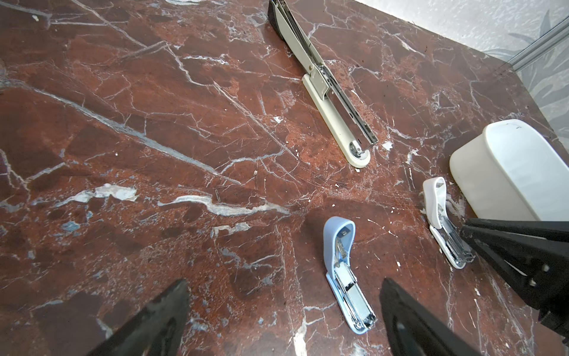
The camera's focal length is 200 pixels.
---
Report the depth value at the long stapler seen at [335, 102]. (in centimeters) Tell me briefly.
Roughly 27.1 centimeters.
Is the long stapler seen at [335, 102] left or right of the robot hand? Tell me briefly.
I'm going with right.
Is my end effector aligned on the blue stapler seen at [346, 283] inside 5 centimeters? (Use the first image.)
No.
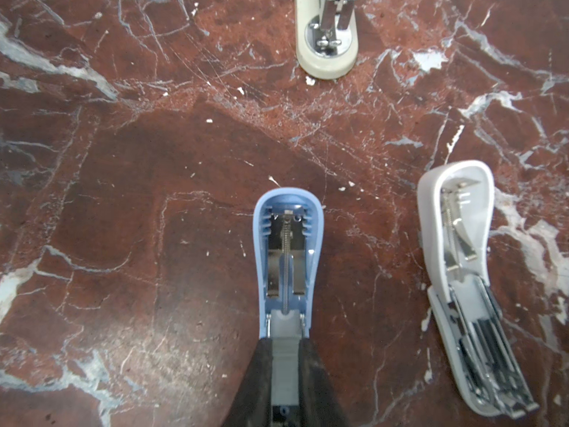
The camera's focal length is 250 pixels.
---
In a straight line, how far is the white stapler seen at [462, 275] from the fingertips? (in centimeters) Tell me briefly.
Distance is 9.1 centimeters.
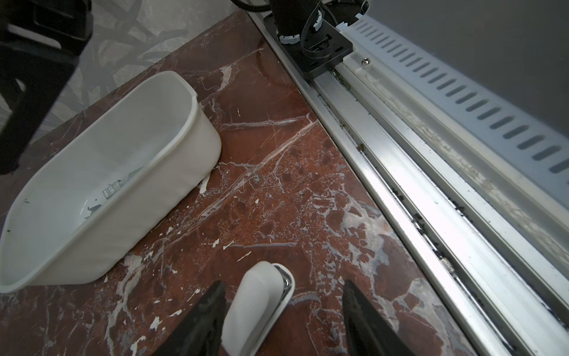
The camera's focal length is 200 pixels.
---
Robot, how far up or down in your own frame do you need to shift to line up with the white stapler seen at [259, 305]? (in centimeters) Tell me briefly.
3.2 centimeters down.
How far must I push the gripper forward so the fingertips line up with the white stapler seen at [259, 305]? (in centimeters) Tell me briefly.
Approx. 1.5 centimeters.
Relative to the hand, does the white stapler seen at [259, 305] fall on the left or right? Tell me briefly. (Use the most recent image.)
Left, no doubt.
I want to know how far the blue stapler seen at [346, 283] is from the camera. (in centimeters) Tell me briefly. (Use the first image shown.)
Somewhere near 19.1 centimeters.
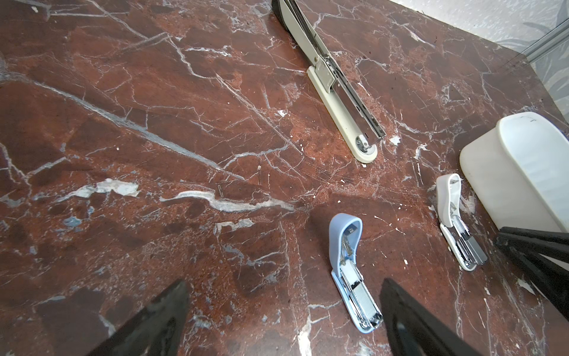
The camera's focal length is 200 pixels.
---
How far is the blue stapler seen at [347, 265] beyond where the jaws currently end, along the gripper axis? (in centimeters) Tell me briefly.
It's 7.2 centimeters.
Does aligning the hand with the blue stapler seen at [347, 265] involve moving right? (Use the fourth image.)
Yes.
